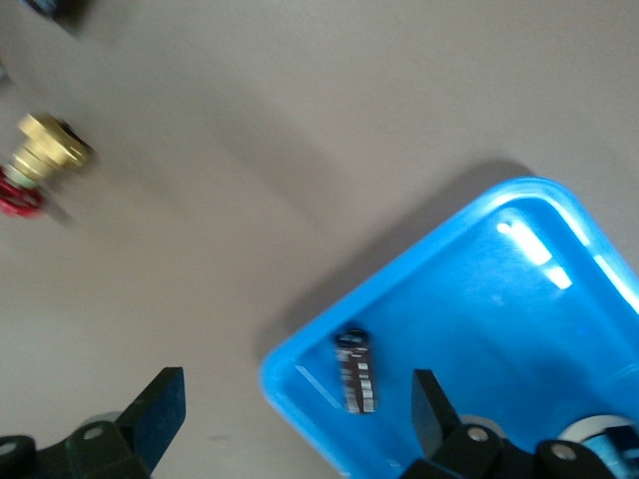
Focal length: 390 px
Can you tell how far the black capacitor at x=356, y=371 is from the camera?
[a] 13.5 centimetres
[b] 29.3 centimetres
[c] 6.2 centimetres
b
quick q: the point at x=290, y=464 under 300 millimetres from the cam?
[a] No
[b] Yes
a
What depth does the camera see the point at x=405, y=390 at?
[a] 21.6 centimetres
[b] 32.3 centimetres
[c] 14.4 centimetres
b
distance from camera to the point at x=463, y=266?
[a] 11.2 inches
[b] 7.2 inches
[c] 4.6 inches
a
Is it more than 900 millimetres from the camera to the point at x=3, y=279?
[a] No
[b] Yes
a
